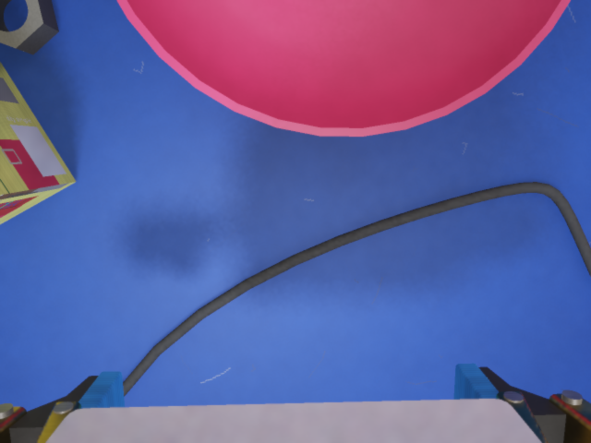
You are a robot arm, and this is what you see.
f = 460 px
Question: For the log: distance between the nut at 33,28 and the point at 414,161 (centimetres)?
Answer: 16.6 centimetres

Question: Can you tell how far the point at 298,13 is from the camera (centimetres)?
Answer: 19.4 centimetres

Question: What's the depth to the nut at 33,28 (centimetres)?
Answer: 18.1 centimetres

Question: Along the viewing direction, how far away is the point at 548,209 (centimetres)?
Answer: 21.6 centimetres

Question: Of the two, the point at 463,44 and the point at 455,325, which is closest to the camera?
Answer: The point at 463,44

